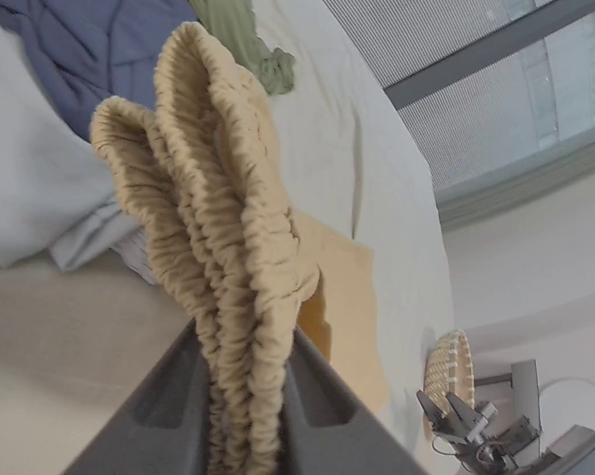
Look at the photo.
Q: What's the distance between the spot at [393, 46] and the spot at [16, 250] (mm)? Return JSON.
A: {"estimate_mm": 1712}
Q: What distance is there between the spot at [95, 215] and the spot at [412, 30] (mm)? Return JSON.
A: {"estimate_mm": 1665}
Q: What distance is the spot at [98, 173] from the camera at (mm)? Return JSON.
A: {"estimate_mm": 151}
